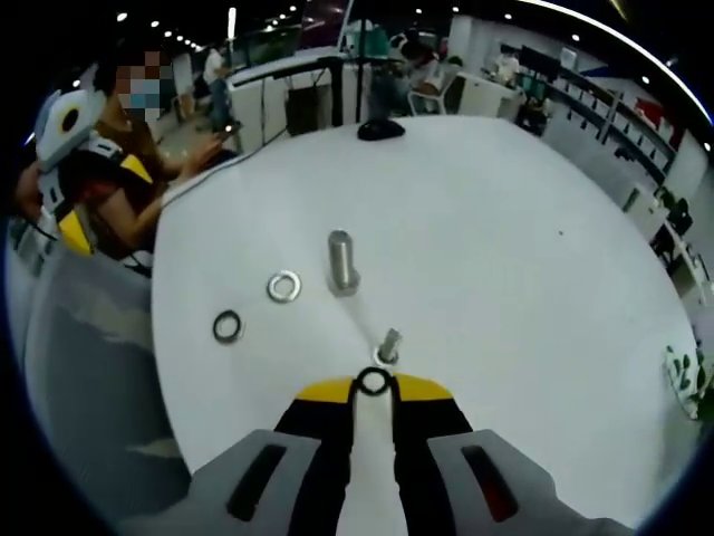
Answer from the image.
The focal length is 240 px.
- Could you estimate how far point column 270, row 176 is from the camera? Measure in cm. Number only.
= 34.9
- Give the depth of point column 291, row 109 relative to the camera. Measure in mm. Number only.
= 1635
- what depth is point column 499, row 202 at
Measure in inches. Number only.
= 13.1
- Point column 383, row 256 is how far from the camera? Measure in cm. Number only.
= 25.6
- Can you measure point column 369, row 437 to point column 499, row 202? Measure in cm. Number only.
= 37.1
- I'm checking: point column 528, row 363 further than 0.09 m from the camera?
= yes
